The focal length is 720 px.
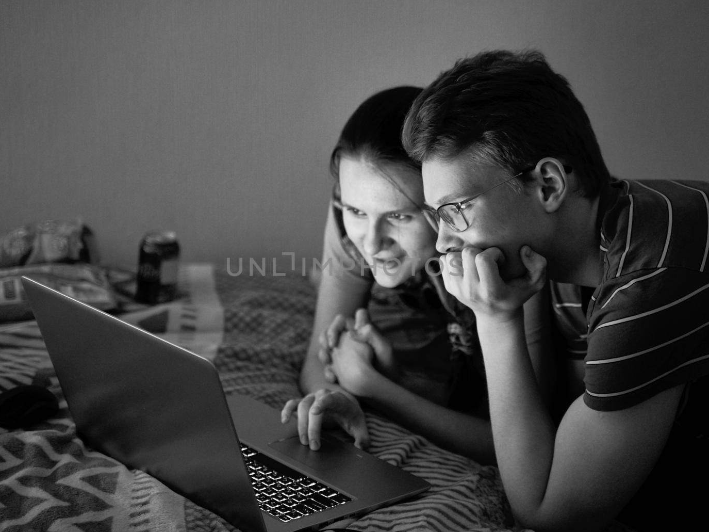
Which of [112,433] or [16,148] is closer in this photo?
[112,433]

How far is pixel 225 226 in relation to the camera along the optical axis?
2.13 meters

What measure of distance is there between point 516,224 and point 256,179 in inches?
53.5

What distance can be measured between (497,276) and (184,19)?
145cm

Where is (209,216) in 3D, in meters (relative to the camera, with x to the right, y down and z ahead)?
(-0.43, -0.15, 2.11)

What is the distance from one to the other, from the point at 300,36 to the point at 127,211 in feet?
2.30

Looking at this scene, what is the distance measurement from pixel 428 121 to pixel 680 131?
129 centimetres

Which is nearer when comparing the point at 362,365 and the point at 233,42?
the point at 362,365

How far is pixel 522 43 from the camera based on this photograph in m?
1.96

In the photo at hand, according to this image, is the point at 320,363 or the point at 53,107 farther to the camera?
the point at 53,107

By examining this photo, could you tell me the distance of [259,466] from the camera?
0.90 meters

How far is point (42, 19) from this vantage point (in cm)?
185

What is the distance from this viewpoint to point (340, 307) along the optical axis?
133cm

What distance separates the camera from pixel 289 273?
6.34 feet

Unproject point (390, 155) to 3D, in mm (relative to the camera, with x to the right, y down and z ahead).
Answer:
(53, -165, 1070)

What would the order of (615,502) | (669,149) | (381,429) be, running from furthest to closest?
(669,149) → (381,429) → (615,502)

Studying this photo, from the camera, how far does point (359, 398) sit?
113cm

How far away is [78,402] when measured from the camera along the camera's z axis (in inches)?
36.8

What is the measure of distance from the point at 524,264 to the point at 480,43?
1261mm

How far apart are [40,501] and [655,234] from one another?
730 mm

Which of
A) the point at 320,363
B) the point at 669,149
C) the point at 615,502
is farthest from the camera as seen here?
the point at 669,149

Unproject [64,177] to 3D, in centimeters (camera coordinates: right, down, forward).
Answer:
(-81, -25, 199)

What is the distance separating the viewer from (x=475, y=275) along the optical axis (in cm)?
84
